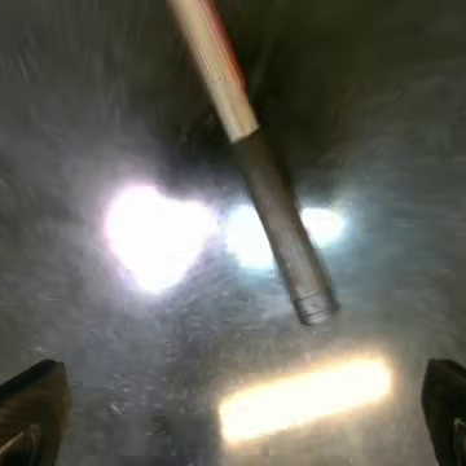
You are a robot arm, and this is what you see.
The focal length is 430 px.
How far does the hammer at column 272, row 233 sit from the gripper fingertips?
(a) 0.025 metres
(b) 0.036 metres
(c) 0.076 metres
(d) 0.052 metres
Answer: (c)
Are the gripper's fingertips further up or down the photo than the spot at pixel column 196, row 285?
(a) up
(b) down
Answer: (b)
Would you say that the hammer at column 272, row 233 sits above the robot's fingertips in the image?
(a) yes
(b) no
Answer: (a)
